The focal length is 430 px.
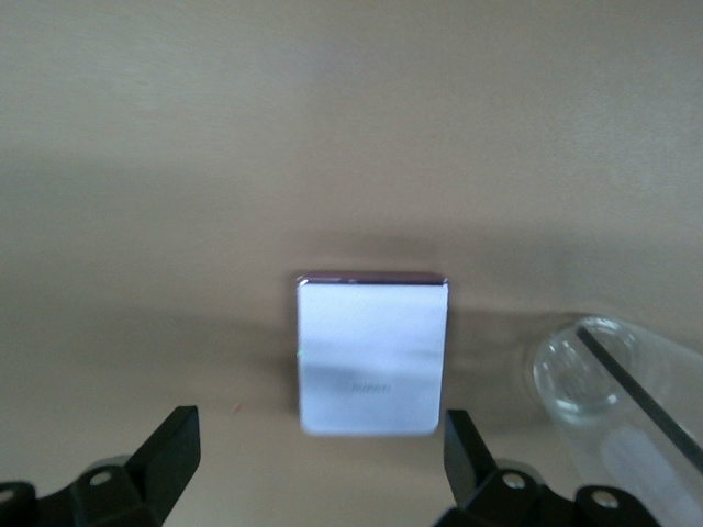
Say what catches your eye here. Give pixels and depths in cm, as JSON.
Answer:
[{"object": "phone", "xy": [370, 354], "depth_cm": 21.8}]

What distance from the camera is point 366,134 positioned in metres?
0.205

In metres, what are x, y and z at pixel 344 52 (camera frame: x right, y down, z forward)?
(-0.005, -0.099, 0.196)

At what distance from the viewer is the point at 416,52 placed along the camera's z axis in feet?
0.640

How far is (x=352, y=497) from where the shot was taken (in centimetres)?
25.6

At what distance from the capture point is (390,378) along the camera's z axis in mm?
221

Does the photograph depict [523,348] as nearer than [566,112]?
No

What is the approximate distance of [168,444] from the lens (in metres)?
0.125

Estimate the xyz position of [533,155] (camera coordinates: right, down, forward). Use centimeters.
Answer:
(8.7, -5.3, 20.5)

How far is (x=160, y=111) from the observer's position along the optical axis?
0.204 meters

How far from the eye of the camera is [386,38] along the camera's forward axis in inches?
7.65

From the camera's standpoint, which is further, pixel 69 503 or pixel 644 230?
pixel 644 230

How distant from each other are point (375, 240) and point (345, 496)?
15.8 cm

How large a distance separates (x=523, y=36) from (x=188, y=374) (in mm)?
243

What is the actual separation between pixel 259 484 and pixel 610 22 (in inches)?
11.99

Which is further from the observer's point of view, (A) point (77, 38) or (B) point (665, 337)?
(B) point (665, 337)

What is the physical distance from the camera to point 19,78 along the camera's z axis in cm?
20.3

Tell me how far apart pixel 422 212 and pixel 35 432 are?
0.259m
